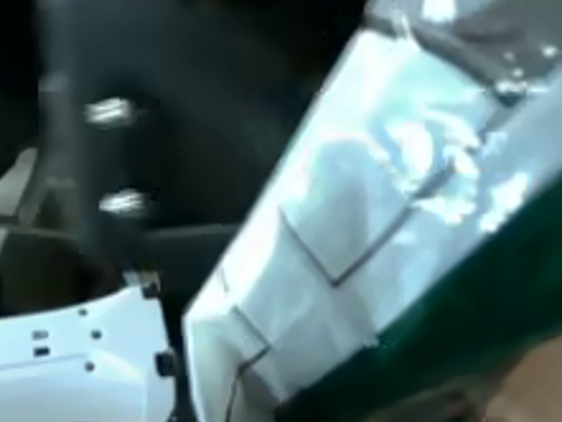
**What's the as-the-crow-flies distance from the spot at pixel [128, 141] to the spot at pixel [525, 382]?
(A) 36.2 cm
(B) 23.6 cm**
A

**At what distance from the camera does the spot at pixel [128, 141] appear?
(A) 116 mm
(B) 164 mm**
B

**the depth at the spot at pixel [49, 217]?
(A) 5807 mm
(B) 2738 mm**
B

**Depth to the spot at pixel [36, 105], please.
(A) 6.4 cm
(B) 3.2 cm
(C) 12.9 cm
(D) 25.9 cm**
D

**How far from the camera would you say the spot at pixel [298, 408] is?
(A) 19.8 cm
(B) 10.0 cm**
B

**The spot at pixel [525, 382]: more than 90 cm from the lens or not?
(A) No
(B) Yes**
A

